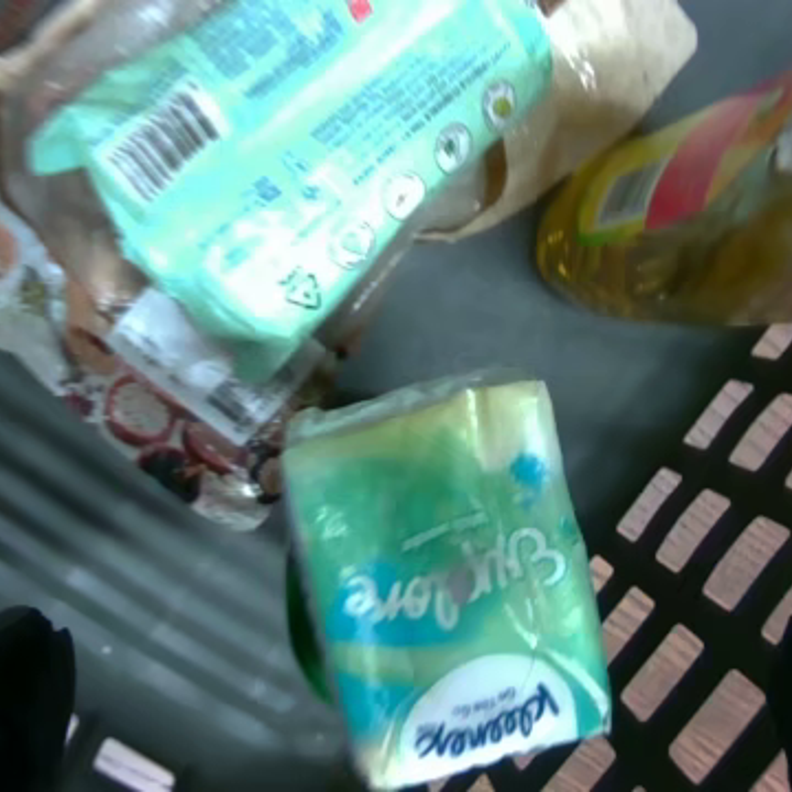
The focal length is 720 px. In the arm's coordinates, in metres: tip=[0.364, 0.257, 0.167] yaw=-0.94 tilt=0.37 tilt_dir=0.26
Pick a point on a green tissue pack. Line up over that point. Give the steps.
Green tissue pack: at (441, 581)
Going straight down, the gripper lands at: (365, 563)
Gap right in the image ≈ 0.013 m
Gap up in the image ≈ -0.004 m
Image right, in the arm's axes = (cos(yaw), sin(yaw)) = (cos(-0.94), sin(-0.94)) = (0.590, -0.808)
Image up, in the arm's axes = (-sin(yaw), cos(yaw)) = (0.808, 0.590)
Move = gap right · image right + gap up · image up = 0.013 · (0.590, -0.808) + (-0.004) · (0.808, 0.590) = (0.004, -0.013) m
Target = tip + move = (0.364, 0.257) + (0.004, -0.013) = (0.368, 0.244) m
Distance to move = √(0.004² + (-0.013)²) = 0.014 m
Lined up to begin with (within 0.02 m)? 0.014 < 0.02, so yes
